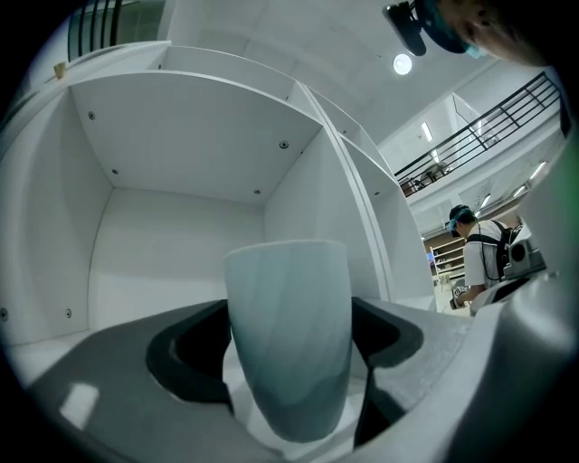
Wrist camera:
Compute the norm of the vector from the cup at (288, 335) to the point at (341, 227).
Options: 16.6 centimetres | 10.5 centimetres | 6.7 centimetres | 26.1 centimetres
10.5 centimetres
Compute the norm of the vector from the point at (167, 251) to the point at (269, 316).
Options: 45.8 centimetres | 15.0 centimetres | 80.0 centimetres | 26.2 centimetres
26.2 centimetres
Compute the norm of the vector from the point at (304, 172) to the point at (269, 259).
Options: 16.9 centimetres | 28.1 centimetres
16.9 centimetres
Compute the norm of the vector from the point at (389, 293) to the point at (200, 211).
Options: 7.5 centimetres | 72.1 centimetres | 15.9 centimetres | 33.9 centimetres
33.9 centimetres
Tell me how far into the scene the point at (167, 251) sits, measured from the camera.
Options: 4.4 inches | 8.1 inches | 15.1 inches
8.1 inches
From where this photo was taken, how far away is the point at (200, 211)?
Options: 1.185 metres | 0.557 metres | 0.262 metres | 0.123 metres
0.262 metres
